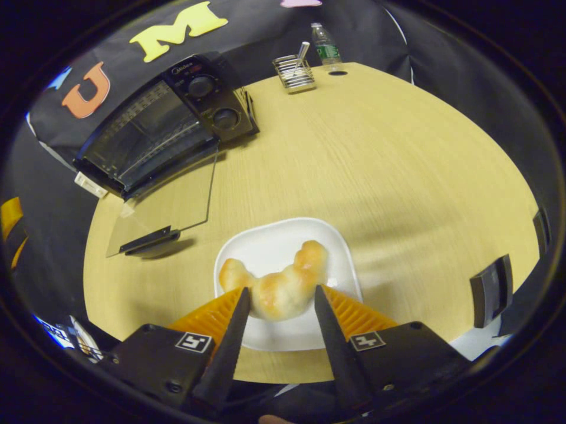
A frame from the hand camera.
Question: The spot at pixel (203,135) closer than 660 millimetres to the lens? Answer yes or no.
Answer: Yes

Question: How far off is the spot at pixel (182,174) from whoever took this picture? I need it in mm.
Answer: 319

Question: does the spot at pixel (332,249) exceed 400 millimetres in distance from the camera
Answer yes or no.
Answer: No

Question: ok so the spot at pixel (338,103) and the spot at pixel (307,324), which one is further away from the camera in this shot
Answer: spot at pixel (338,103)

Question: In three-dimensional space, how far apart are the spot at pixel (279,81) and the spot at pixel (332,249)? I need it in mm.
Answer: 533

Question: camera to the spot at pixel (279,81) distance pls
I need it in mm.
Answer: 420

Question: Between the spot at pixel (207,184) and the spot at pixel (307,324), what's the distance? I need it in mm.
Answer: 250

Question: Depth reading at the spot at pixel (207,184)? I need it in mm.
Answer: 273

